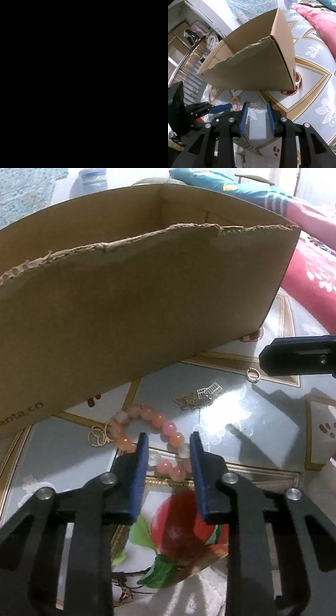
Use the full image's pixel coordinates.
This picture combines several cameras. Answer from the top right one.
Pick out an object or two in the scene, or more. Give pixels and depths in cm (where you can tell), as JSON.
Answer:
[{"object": "box", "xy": [257, 67], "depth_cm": 10.4}, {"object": "charm", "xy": [253, 104], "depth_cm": 17.9}, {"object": "bracelet", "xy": [235, 101]}]

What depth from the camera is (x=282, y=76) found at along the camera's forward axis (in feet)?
0.352

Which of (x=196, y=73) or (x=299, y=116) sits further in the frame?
(x=196, y=73)

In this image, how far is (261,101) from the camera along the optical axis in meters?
0.169

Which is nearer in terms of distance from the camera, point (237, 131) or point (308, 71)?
point (237, 131)

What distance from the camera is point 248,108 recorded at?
7.06 inches

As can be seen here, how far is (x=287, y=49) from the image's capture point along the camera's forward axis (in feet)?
0.315

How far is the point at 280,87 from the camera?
139 mm

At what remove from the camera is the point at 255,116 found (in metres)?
0.157

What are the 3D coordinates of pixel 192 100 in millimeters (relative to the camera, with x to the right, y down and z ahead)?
(-1897, 501, 1988)

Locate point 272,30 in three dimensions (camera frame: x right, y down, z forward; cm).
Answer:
(1.8, -5.1, 6.2)

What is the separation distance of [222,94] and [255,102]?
0.515 feet

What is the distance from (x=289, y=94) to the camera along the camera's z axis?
141mm

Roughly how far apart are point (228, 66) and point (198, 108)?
136 mm

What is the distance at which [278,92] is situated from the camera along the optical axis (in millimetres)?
158

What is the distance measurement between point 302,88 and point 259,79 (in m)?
0.083

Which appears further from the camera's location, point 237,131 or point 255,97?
point 255,97

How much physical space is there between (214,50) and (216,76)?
192mm
